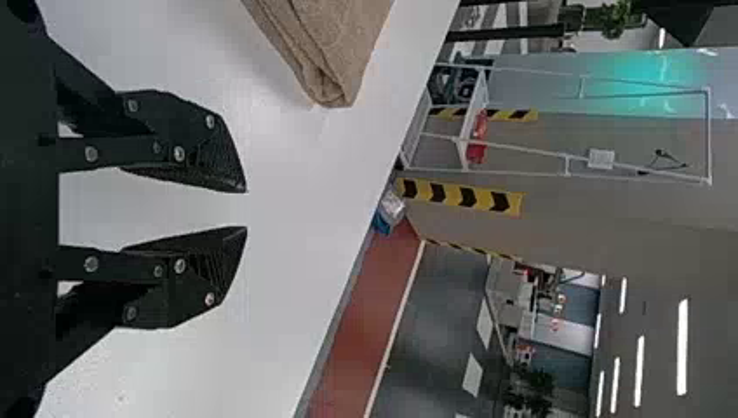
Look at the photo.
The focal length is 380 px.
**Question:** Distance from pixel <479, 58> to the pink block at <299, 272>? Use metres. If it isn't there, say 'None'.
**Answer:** None

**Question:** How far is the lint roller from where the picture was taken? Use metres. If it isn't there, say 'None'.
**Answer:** None

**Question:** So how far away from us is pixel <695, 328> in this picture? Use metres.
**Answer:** 4.82

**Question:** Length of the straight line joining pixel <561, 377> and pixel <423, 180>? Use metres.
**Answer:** 13.22

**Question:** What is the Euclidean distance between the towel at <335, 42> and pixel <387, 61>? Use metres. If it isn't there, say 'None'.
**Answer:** 0.21

